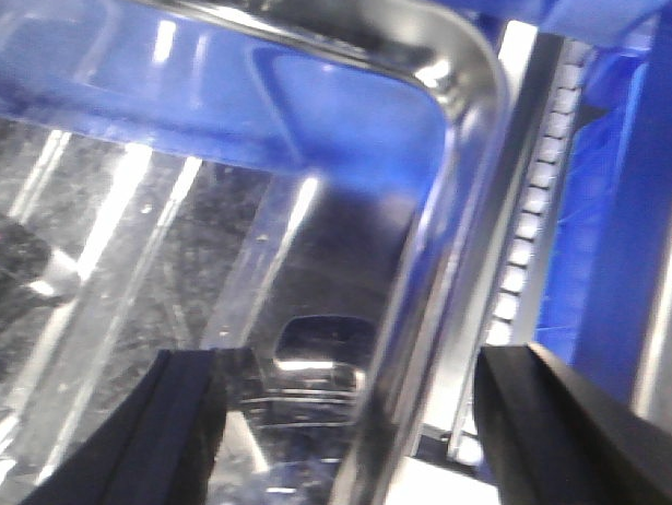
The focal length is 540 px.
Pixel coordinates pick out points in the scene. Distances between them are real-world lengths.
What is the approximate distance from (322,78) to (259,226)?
0.085 m

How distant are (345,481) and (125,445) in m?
0.170

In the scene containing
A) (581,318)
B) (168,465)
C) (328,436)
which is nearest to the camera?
(168,465)

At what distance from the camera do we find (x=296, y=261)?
28.1 centimetres

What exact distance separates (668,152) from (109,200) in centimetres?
25.7

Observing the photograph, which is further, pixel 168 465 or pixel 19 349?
pixel 19 349

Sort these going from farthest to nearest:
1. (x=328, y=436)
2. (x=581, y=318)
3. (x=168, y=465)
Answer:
1. (x=328, y=436)
2. (x=581, y=318)
3. (x=168, y=465)

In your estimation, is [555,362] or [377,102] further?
[377,102]

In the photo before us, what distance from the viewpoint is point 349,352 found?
0.272 m

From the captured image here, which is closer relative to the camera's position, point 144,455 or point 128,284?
point 144,455

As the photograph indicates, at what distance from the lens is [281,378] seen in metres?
0.271

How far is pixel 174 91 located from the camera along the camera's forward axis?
266 millimetres

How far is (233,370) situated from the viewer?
273 mm

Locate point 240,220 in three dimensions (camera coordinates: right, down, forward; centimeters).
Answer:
(-5.0, -1.7, 28.7)

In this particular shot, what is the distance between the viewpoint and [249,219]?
0.287 m

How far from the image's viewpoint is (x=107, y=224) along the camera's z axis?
289 millimetres

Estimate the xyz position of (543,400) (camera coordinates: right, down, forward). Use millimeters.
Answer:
(38, 27, 100)

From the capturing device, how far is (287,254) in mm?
282

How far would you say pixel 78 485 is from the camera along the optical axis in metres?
0.078

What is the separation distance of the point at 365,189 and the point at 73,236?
0.156 m

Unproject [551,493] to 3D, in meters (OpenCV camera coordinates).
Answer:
(0.031, 0.035, 0.081)

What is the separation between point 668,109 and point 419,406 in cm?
14.1

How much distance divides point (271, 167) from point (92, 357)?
13.3 centimetres
